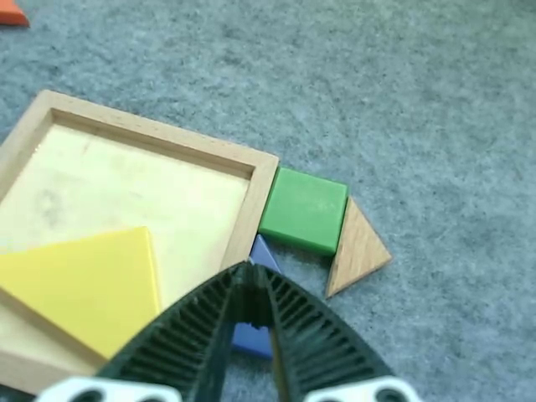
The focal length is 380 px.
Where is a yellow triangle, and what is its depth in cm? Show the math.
Pixel: (92, 280)
Opposite edges: (70, 242), (93, 350)
Apparent size = sqrt((93 - 70)**2 + (350 - 242)**2) = 110 px
Actual size ~ 4.5 cm
Distance from the camera = focal length * actual size / apparent size = 380 * 4.5 / 110 = 15.5 cm
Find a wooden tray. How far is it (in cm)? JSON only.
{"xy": [266, 180], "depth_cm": 17.8}
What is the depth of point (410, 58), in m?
0.234
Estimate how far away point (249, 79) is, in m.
0.214
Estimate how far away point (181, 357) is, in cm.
8.5
